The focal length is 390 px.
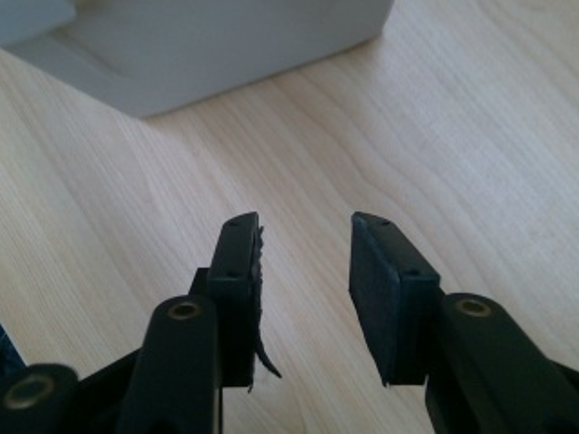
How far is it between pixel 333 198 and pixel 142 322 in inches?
5.12

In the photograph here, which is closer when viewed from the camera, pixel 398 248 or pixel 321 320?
pixel 398 248

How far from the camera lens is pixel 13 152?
0.767ft

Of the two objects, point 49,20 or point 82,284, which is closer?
point 49,20

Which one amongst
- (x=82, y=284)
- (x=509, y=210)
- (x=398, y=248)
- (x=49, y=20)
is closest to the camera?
(x=398, y=248)

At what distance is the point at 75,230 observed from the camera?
22.8cm

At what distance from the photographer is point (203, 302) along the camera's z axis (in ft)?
0.232

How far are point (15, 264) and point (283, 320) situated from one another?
0.166 metres

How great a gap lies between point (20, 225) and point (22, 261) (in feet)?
0.072

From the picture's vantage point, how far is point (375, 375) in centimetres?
21.0

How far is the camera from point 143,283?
0.732 ft

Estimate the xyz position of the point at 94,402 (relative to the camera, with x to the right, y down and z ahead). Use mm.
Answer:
(-30, 29, 59)

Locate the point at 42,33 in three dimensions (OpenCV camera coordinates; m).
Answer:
(-0.077, -0.057, 0.119)

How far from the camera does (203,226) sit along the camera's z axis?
0.221 metres

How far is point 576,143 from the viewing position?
205 mm

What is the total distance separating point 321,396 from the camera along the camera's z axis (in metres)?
0.212

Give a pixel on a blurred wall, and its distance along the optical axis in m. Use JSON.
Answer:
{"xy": [190, 46], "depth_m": 0.157}

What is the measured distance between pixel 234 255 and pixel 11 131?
0.230m
